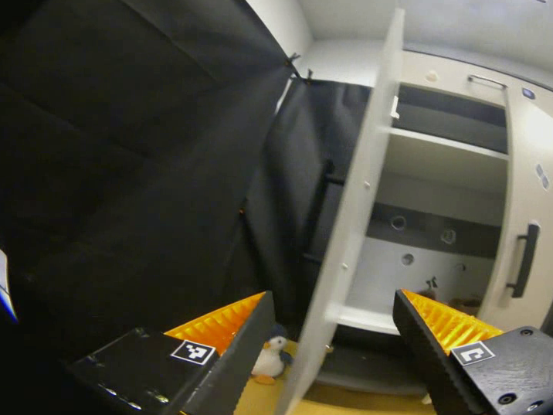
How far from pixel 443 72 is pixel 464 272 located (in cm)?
62.7

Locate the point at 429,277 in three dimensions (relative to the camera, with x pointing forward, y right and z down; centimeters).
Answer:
(57.2, 41.2, 24.0)

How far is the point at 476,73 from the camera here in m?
0.362

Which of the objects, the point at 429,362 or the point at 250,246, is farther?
the point at 250,246

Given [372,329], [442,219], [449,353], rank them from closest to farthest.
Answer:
1. [449,353]
2. [372,329]
3. [442,219]

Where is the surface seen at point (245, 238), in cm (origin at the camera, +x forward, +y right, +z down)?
(106.2, -13.6, 15.1)

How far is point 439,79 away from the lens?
0.398 metres

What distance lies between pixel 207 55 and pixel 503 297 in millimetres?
997

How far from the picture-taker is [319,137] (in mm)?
1008

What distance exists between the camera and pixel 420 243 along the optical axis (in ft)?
1.945

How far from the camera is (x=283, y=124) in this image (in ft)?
3.507

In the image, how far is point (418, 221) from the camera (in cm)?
60.0

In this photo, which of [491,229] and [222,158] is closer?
[491,229]

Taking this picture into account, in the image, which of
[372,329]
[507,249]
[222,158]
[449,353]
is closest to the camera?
[449,353]

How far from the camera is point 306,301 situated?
0.941 m

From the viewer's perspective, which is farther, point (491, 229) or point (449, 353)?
point (491, 229)

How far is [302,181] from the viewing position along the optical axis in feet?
3.301

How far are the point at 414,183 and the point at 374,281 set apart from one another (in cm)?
34.0

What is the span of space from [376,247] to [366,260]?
0.049 metres

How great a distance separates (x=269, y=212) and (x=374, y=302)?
23.27 inches

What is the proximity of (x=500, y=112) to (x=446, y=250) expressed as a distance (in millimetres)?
462

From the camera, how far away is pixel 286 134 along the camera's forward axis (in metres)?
1.059

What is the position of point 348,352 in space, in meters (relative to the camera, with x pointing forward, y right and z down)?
(0.621, 0.181, 0.514)
